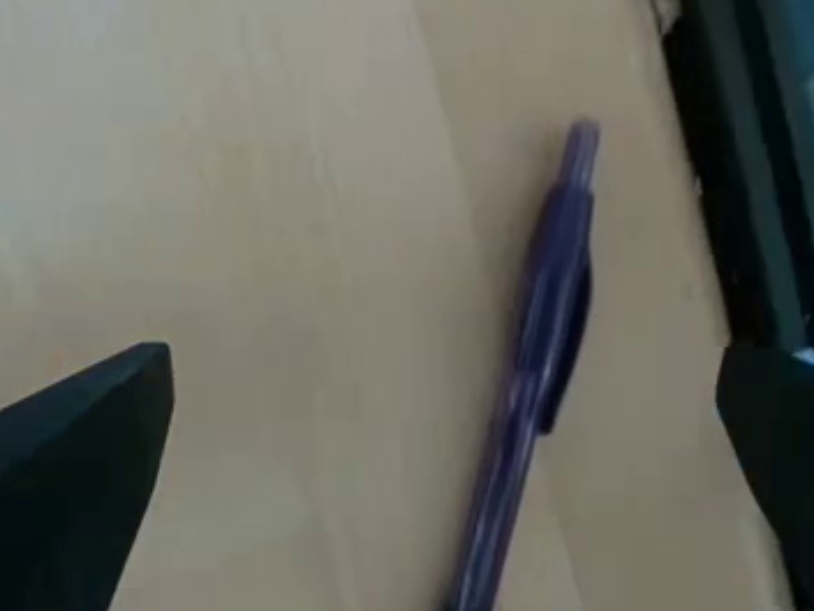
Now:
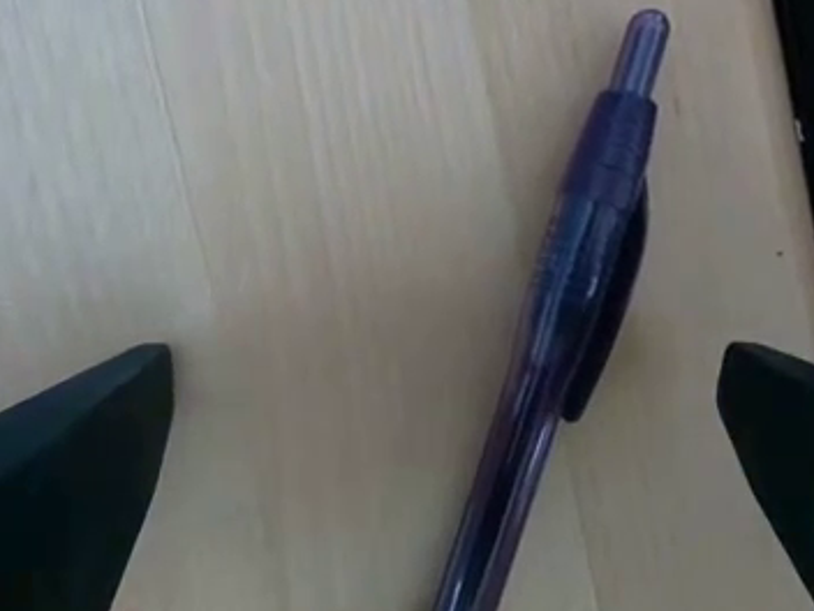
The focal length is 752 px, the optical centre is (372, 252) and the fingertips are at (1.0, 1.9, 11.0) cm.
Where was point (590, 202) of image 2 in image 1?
[550, 267]
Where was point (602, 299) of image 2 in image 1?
[557, 334]
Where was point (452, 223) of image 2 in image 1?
[432, 260]
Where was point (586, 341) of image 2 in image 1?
[547, 367]
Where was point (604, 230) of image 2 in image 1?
[558, 284]
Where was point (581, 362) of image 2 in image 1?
[552, 387]
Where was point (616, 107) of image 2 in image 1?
[565, 196]
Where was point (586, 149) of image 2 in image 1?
[543, 227]
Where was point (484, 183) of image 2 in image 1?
[456, 225]
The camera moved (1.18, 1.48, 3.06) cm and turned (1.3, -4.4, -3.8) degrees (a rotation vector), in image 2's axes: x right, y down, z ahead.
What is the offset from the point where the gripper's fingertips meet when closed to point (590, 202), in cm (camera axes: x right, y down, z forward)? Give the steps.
Match in image 1: (550, 267)
Lens distortion: small
Corrected for the turn = (550, 267) rotated by (-1.3, 4.4, 3.8) degrees = (610, 299)
Shift in y = 299 - 202 = 97 px
Pixels from centre = 299 - 252 = 47 px
Depth = (focal length · move down - pixels from centre · move ahead) / shift = (752 · 1.48 - 47 · 3.06) / 97 = (1112.96 - 143.82) / 97 = 969.14 / 97 = 10.0 cm
Right of the camera = (x - centre x) · depth / focal length = (590 - 372) · 10.0 / 752 = 2.9 cm
Down from the camera = (y - centre y) · depth / focal length = (202 - 252) · 10.0 / 752 = -0.7 cm
Offset = (right, down, depth) - fingertips = (2.9, -0.7, 10.0) - (1.0, 1.9, 11.0) = (1.9, -2.6, -1.0) cm
Between the fingers? no
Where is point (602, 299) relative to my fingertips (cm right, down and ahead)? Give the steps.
Match in image 1: (557, 334)
Lens distortion: small
Corrected for the turn = (557, 334) rotated by (-1.3, 4.4, 3.8) degrees = (614, 368)
Shift in y = 368 - 299 = 69 px
Pixels from centre = 368 - 252 = 116 px
Depth = (focal length · move down - pixels from centre · move ahead) / shift = (752 · 1.48 - 116 · 3.06) / 69 = (1112.96 - 354.96) / 69 = 758 / 69 = 11.0 cm
Right of the camera = (x - centre x) · depth / focal length = (602 - 372) · 11.0 / 752 = 3.4 cm
Down from the camera = (y - centre y) · depth / focal length = (299 - 252) · 11.0 / 752 = 0.7 cm
Offset = (right, down, depth) - fingertips = (3.4, 0.7, 11.0) - (1.0, 1.9, 11.0) = (2.4, -1.2, 0.0) cm
Between the fingers? maybe
